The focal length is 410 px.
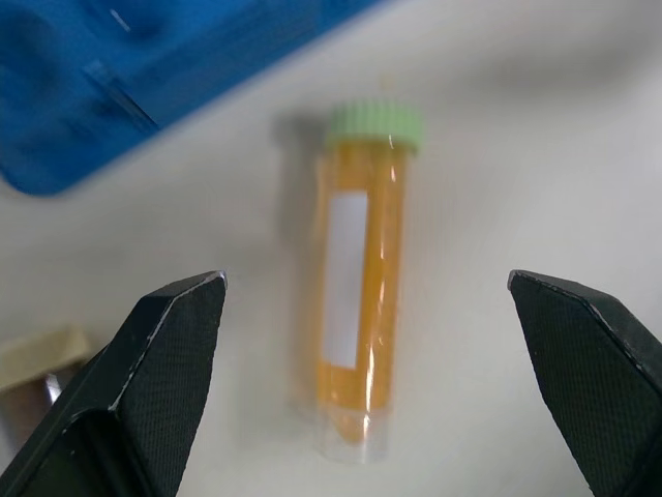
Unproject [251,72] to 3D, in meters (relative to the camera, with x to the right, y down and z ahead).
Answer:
(-0.029, -0.066, 0.152)

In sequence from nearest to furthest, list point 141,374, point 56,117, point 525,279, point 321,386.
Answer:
1. point 141,374
2. point 525,279
3. point 56,117
4. point 321,386

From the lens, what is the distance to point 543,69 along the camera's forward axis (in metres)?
0.165

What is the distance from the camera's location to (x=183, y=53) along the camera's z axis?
0.387 feet

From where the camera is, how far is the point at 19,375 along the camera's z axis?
122mm

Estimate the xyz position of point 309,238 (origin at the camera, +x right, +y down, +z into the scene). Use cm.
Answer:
(-0.8, -0.4, 15.7)

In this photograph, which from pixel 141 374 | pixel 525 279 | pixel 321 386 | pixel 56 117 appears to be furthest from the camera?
pixel 321 386

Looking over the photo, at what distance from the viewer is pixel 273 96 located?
15.6 centimetres

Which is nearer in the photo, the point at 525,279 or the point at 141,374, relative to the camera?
the point at 141,374

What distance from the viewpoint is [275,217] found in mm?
156

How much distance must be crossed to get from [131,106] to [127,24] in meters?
0.025

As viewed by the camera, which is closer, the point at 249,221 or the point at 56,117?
the point at 56,117

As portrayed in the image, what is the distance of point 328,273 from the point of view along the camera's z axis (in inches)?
5.60

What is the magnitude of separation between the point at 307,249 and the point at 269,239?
1.5 centimetres

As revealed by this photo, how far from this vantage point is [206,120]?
0.154 m

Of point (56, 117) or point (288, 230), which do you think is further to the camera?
point (288, 230)

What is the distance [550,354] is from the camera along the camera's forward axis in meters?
0.083

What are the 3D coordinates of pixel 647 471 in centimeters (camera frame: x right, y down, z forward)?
(4.7, 3.3, 6.1)

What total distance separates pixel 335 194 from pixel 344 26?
0.070 m

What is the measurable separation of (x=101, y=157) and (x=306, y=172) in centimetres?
7.4

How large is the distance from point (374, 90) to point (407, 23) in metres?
0.030

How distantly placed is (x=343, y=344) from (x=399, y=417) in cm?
4.0

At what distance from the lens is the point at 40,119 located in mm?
111
